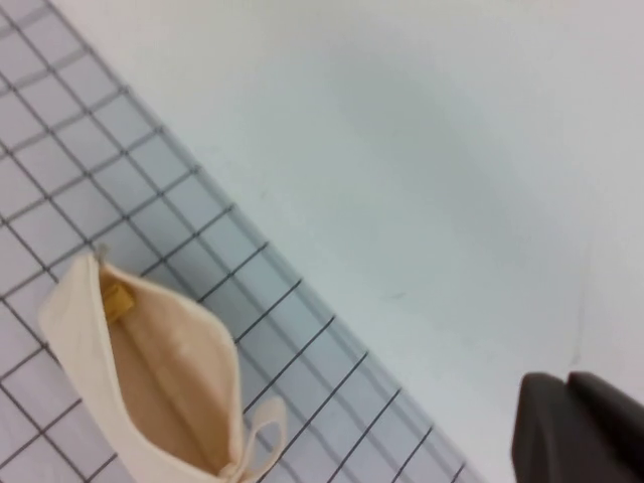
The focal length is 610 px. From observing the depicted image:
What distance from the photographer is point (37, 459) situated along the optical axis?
458mm

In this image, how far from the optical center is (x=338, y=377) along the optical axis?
1.915 feet

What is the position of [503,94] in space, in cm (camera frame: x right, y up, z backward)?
(10.8, 9.4, -36.0)

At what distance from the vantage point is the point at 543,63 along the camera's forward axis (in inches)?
13.20

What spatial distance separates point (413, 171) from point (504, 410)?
0.232m

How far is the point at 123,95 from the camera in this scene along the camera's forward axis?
2.017 feet

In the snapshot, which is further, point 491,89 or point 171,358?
point 171,358

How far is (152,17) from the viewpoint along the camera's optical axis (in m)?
0.536

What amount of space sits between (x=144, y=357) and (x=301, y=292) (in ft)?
0.583

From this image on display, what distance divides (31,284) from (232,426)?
0.704 ft

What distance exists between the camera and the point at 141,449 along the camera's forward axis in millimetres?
386

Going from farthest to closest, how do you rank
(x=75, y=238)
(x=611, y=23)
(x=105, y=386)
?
(x=75, y=238), (x=105, y=386), (x=611, y=23)

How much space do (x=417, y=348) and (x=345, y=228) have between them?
0.431ft

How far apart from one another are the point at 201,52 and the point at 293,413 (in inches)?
12.73

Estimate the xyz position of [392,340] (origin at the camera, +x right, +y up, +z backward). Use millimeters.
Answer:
(69, -81, -575)

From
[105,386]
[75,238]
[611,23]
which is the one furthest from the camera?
[75,238]

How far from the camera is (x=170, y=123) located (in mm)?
600

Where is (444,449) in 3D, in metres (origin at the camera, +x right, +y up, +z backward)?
(0.122, -0.192, -0.606)

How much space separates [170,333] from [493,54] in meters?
0.309

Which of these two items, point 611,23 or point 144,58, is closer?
point 611,23

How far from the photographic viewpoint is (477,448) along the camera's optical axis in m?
0.585

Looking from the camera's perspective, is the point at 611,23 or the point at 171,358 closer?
the point at 611,23

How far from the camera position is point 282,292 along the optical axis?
23.75 inches
